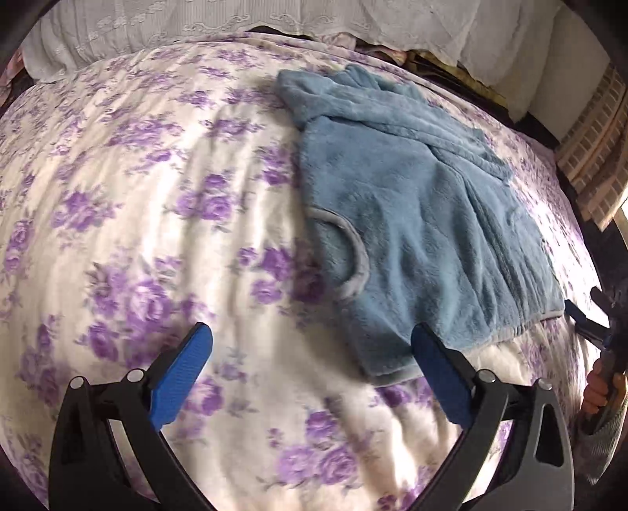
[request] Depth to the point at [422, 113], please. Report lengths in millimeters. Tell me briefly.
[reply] Depth: 289 millimetres.
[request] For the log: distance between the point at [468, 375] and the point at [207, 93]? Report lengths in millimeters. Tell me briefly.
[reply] Roughly 349 millimetres.
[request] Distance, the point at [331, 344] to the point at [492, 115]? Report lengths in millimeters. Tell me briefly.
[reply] That's roughly 999 millimetres.
